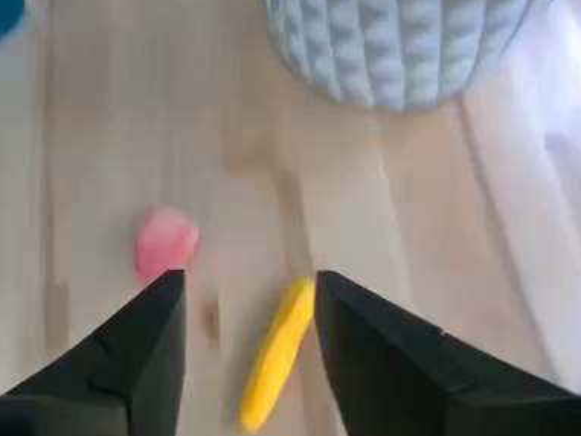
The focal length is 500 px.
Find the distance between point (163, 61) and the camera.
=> Depth: 249 millimetres.
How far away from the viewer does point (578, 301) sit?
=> About 248 millimetres from the camera.
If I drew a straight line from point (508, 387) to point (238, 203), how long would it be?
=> Approximately 176 millimetres.
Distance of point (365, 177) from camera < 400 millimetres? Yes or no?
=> yes
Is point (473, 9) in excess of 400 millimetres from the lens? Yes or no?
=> no
